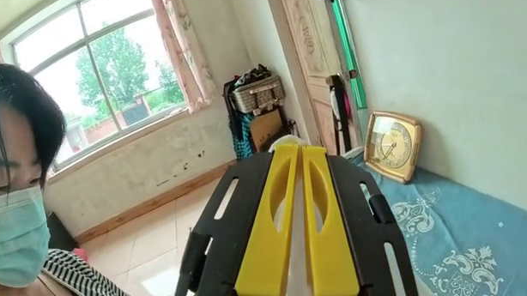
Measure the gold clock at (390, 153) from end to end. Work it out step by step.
True span ≈ 37.2 cm
Endpoints: (386, 175), (398, 114)
Apparent span = √((398 - 386)² + (175 - 114)²) = 62 px
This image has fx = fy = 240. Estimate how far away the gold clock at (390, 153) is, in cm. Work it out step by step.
Distance = focal length × true span / apparent span = 240 × 37.2 / 62 = 144.0 cm
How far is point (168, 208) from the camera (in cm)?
319.4
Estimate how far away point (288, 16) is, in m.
2.067
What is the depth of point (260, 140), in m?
2.888
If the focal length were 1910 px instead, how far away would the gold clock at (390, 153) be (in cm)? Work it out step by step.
Distance = focal length × true span / apparent span = 1910 × 37.2 / 62 = 1146.0 cm
